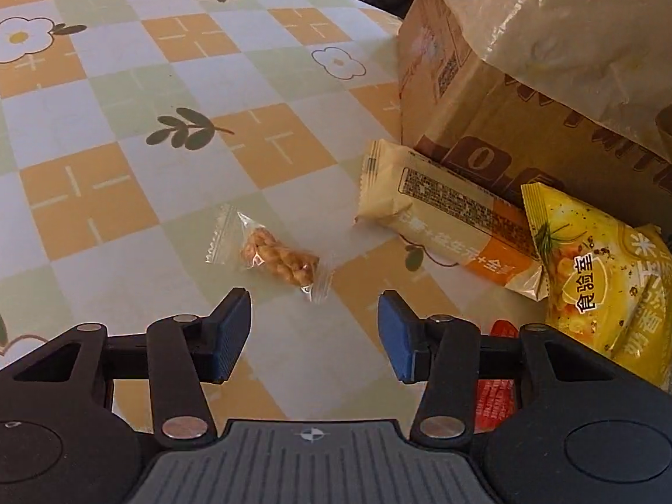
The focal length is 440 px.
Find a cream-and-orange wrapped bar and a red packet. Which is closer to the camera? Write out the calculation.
Cream-and-orange wrapped bar: pixel (450, 218), depth ≈ 21.9 cm
Red packet: pixel (494, 391), depth ≈ 18.2 cm
Comparison: 18.2 < 21.9
Answer: red packet
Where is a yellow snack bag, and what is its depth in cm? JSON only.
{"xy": [608, 286], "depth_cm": 17.8}
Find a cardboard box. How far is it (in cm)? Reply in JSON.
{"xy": [584, 34], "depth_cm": 16.6}
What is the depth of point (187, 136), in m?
0.229
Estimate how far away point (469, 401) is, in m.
0.066
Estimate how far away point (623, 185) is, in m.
0.223
